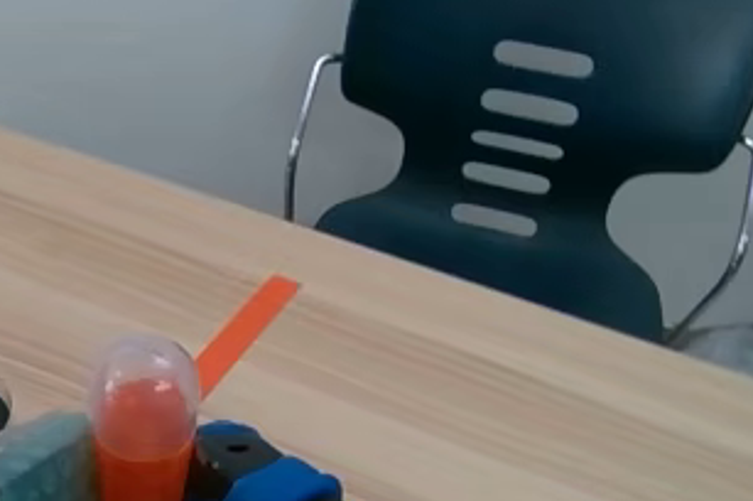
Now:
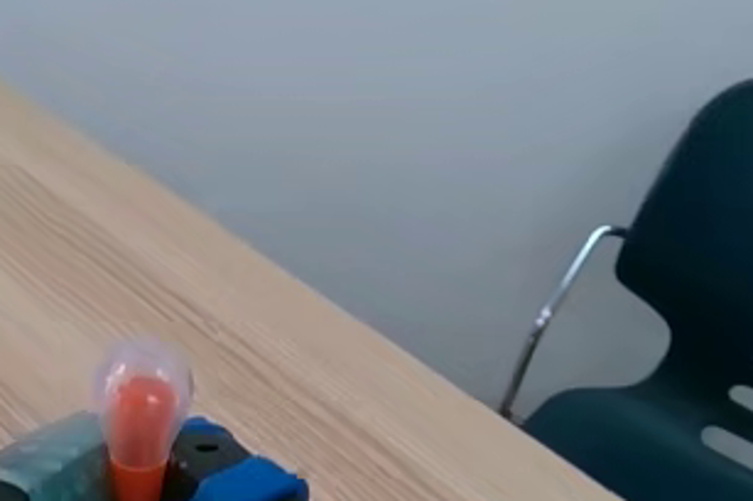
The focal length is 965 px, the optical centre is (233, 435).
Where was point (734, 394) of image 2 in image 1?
[466, 171]
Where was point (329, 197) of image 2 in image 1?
[88, 90]
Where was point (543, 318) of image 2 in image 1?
[294, 147]
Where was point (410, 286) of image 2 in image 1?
[180, 151]
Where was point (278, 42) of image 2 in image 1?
out of view
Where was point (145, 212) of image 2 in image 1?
out of view
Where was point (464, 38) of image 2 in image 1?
out of view
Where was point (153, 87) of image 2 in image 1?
out of view
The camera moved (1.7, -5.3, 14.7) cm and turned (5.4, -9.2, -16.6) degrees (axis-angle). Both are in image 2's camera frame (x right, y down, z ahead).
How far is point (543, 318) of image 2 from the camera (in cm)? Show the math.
In image 1: (294, 147)
Lens distortion: small
Without the rotation = (294, 147) rotated by (-5.4, 9.2, 16.6) degrees = (516, 287)
Parallax in y = 287 - 318 = -31 px
Pixels from centre = 287 - 435 = -148 px
Depth = (focal length * move down - pixels from centre * move ahead) / parallax = (965 * (-5.3) - (-148) * 14.7) / (-31) = (-5114.5 - (-2175.6)) / (-31) = -2938.9 / (-31) = 94.8 cm
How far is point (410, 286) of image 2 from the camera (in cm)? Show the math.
In image 1: (180, 151)
Lens distortion: small
Without the rotation = (180, 151) rotated by (-5.4, 9.2, 16.6) degrees = (402, 263)
Parallax in y = 263 - 286 = -23 px
Pixels from centre = 263 - 435 = -172 px
Depth = (focal length * move down - pixels from centre * move ahead) / parallax = (965 * (-5.3) - (-172) * 14.7) / (-23) = (-5114.5 - (-2528.4)) / (-23) = -2586.1 / (-23) = 112.4 cm
